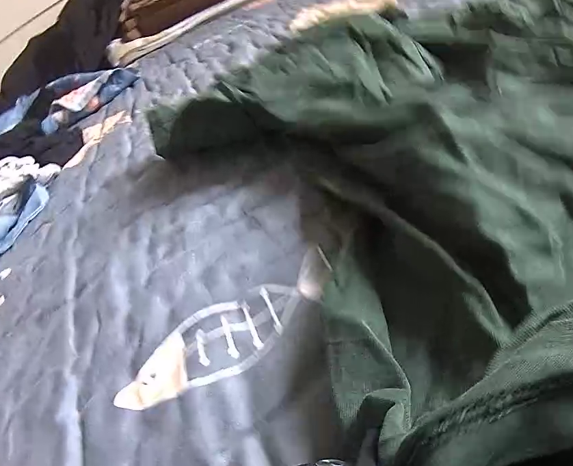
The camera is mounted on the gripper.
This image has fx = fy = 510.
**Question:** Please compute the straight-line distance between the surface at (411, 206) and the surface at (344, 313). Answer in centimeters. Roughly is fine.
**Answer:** Around 7 centimeters.

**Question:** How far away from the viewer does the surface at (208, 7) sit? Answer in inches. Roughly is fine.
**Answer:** The depth is 53 inches.

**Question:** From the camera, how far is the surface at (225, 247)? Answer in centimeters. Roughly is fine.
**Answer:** Estimated at 33 centimeters.

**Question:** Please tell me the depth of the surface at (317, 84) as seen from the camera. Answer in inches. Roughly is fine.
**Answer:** 15 inches.

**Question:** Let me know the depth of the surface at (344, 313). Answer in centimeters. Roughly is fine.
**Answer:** 21 centimeters from the camera.

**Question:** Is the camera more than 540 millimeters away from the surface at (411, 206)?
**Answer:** no

